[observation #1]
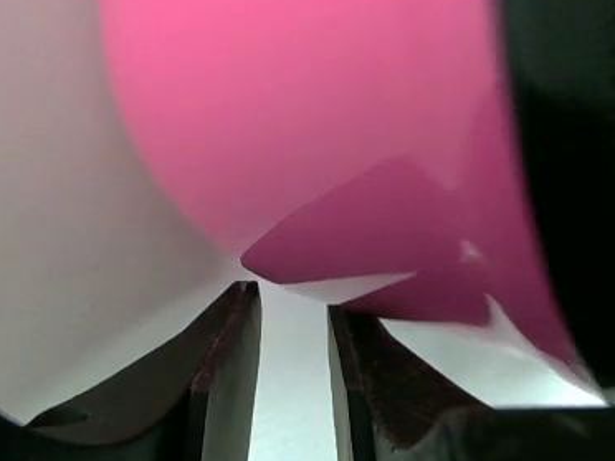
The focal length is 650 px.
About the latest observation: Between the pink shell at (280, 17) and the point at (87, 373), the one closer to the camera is the pink shell at (280, 17).
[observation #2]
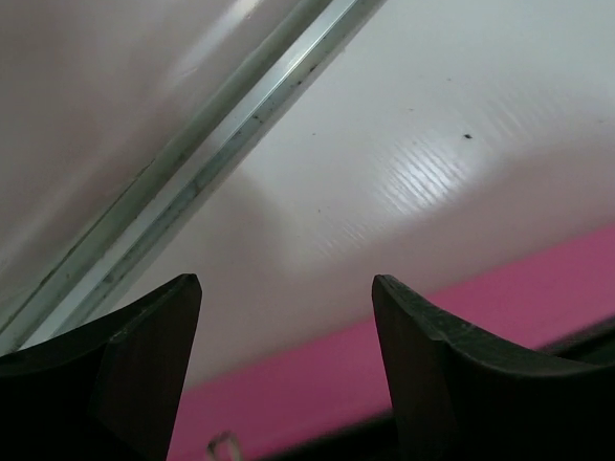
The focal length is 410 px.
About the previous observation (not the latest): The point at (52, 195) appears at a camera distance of one hundred twenty-one millimetres.
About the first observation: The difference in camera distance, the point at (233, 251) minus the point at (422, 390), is fifty-six millimetres.
